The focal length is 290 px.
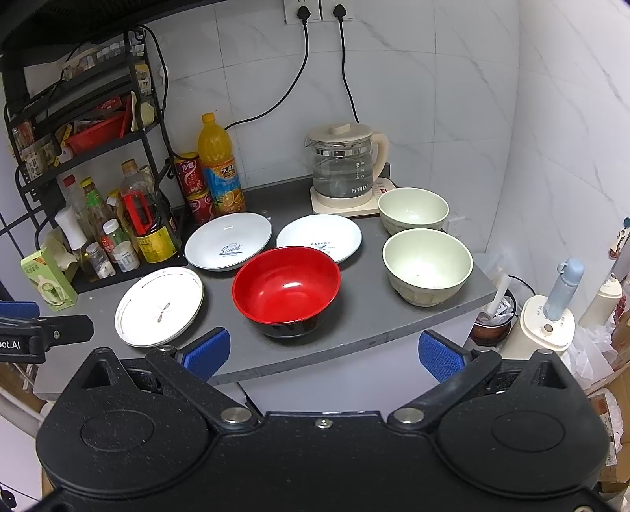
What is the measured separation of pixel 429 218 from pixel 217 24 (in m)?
0.69

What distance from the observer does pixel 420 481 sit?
0.04 meters

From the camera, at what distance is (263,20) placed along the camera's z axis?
0.51 m

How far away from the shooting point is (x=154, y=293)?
1.749ft

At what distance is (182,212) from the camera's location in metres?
0.68

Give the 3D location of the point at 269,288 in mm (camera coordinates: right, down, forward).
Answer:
(-96, 48, 498)

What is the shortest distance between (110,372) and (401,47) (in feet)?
2.88

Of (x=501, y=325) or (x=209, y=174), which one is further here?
(x=501, y=325)

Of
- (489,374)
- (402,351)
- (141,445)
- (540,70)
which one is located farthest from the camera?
(540,70)

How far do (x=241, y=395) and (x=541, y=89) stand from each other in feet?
4.04

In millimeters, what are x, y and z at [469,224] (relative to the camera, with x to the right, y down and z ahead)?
(604, -152, 1109)

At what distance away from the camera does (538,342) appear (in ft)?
2.12

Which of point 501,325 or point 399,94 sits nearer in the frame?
point 399,94

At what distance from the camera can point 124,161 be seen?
60.4 cm

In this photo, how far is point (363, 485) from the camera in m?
0.04

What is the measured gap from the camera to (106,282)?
575 millimetres

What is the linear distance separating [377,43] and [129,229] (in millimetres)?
783

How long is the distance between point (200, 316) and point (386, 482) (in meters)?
0.52

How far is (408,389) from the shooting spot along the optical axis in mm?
640

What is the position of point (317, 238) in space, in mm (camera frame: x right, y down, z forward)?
(-16, -48, 635)

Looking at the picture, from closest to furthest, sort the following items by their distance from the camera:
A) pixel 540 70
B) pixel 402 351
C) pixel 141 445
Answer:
pixel 141 445 < pixel 402 351 < pixel 540 70

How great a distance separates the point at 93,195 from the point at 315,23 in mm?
674

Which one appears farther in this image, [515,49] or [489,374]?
[515,49]
